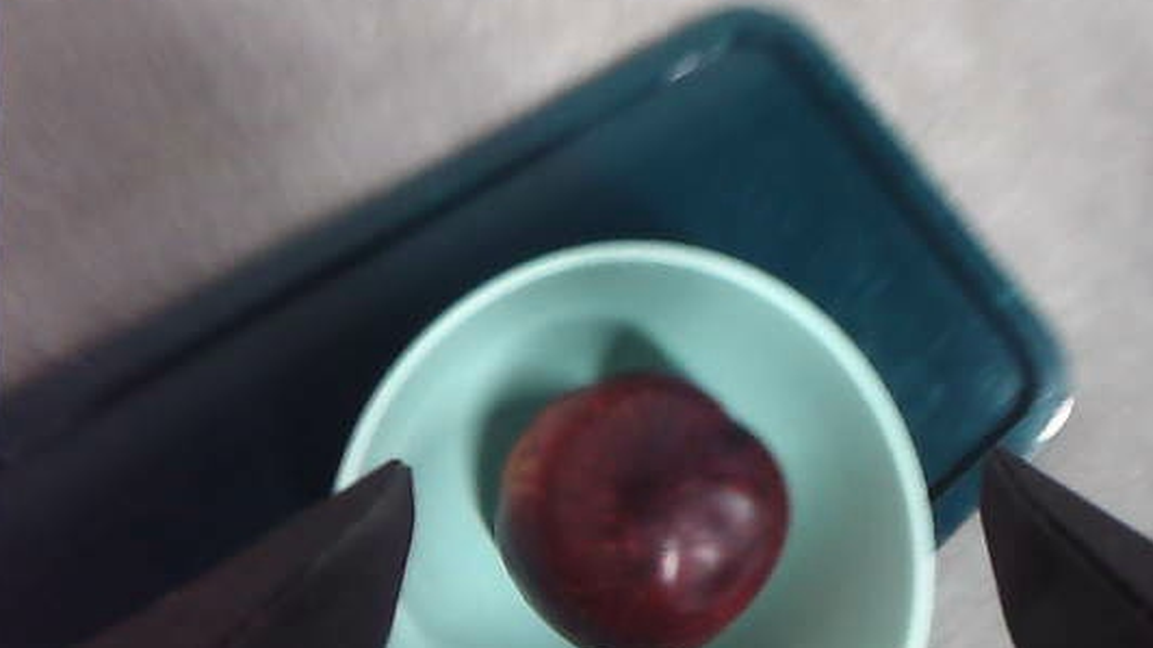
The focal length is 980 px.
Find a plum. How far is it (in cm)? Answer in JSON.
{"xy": [690, 469], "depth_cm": 20.0}
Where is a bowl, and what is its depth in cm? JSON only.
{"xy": [841, 432], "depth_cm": 22.7}
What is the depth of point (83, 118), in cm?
24.6
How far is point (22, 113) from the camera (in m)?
0.242
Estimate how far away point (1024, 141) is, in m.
0.332
